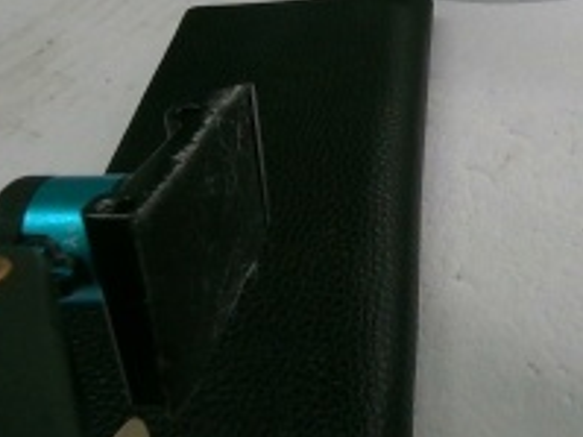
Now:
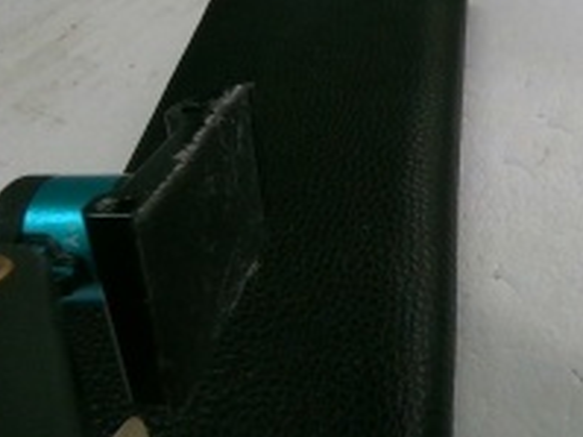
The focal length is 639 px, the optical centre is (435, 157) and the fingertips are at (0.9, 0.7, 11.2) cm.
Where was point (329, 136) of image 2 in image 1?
[298, 145]
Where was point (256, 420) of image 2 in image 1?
[226, 416]
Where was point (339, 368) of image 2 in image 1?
[305, 365]
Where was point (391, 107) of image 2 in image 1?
[357, 116]
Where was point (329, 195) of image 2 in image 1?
[297, 201]
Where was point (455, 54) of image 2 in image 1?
[421, 65]
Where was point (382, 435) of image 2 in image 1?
[345, 427]
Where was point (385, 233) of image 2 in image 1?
[350, 237]
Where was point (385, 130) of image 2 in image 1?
[351, 139]
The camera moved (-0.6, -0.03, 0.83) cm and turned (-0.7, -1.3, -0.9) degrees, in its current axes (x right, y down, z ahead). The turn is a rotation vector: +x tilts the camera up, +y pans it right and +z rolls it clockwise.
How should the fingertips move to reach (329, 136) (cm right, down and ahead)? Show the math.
Match in image 1: (298, 145)
Lens distortion: small
Corrected for the turn = (298, 145) rotated by (0.7, 1.3, 0.9) degrees = (313, 135)
Shift in x = 313 - 329 = -16 px
Pixels from centre = 313 - 435 = -122 px
Depth = (focal length × move right - pixels from centre × move ahead) / shift = (639 × (-0.6) - (-122) × 0.83) / (-16) = (-383.4 - (-101.26)) / (-16) = -282.14 / (-16) = 17.6 cm
Right of the camera = (x - centre x) × depth / focal length = (329 - 435) × 17.6 / 639 = -2.9 cm
Down from the camera = (y - centre y) × depth / focal length = (136 - 157) × 17.6 / 639 = -0.6 cm
From the fingertips = (right, down, depth) - fingertips = (-2.9, -0.6, 17.6) - (0.9, 0.7, 11.2) = (-3.8, -1.3, 6.4) cm
Between the fingers? no
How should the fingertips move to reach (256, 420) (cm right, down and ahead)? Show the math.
Match in image 1: (226, 416)
Lens distortion: small
Corrected for the turn = (226, 416) rotated by (0.7, 1.3, 0.9) degrees = (239, 402)
Shift in y = 402 - 420 = -18 px
Pixels from centre = 402 - 157 = 245 px
Depth = (focal length × move down - pixels from centre × move ahead) / shift = (639 × (-0.03) - 245 × 0.83) / (-18) = (-19.17 - 203.35) / (-18) = -222.52 / (-18) = 12.4 cm
Right of the camera = (x - centre x) × depth / focal length = (256 - 435) × 12.4 / 639 = -3.5 cm
Down from the camera = (y - centre y) × depth / focal length = (420 - 157) × 12.4 / 639 = 5.1 cm
From the fingertips = (right, down, depth) - fingertips = (-3.5, 5.1, 12.4) - (0.9, 0.7, 11.2) = (-4.4, 4.4, 1.2) cm
Between the fingers? no
